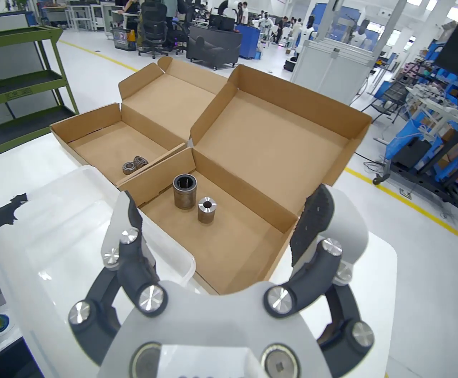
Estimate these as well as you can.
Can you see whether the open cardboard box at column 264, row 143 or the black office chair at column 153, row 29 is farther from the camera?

the black office chair

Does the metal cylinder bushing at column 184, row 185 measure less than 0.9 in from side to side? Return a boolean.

false

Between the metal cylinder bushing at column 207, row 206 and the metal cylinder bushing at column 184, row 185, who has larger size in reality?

the metal cylinder bushing at column 184, row 185

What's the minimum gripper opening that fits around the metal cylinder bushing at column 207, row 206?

roughly 1.4 in

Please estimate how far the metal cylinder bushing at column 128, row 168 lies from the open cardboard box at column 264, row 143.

roughly 14.1 in

